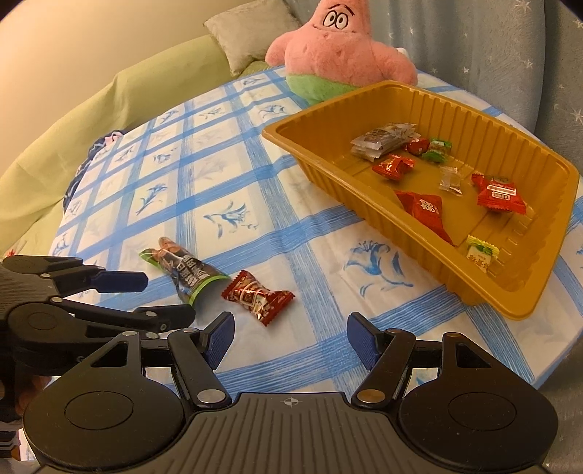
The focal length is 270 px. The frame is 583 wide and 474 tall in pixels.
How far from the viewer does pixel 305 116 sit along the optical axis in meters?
0.266

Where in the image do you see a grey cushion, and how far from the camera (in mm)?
(248, 37), 983 mm

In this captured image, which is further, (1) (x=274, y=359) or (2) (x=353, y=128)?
(2) (x=353, y=128)

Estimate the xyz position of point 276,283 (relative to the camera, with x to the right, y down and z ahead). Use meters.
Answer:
(-0.012, 0.026, 0.229)

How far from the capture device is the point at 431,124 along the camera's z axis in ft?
0.919

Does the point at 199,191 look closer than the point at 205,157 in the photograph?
Yes

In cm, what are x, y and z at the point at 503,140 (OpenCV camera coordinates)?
(22.8, -11.9, 20.7)

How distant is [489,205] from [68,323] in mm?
317

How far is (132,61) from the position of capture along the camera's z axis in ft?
3.484

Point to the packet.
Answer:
(184, 270)

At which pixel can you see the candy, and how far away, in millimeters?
[257, 297], 208 millimeters

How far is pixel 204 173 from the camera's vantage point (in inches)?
14.33

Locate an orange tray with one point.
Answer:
(521, 279)

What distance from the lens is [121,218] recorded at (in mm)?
352

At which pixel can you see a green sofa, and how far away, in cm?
(91, 120), 108.1 cm

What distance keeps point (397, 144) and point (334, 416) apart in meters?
0.308

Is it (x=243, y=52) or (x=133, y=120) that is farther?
(x=133, y=120)

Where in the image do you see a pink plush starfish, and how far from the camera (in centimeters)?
(339, 55), 30.0 centimeters

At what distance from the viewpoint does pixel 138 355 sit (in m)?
0.069

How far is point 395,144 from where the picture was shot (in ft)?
0.937

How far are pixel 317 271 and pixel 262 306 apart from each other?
0.055m

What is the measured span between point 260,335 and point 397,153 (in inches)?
10.02

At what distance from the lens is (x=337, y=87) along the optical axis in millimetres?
335
